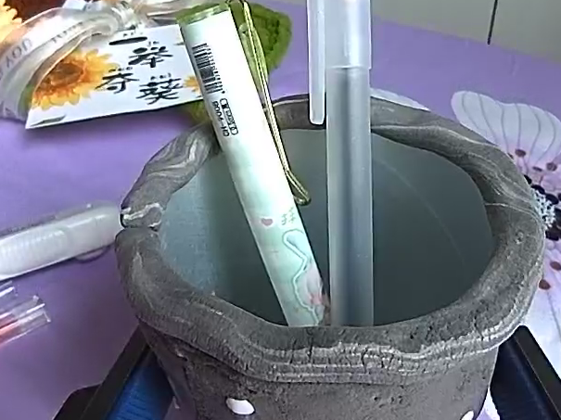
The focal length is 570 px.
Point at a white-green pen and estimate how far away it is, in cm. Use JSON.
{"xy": [251, 154], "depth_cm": 10.3}
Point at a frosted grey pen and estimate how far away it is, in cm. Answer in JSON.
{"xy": [344, 108], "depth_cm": 10.8}
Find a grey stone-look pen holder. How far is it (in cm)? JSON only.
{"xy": [339, 413], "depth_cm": 7.4}
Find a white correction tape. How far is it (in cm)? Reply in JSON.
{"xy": [33, 247], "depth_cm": 19.6}
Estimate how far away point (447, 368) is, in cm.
7.1
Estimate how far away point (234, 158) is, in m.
0.10
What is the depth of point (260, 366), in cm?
6.9
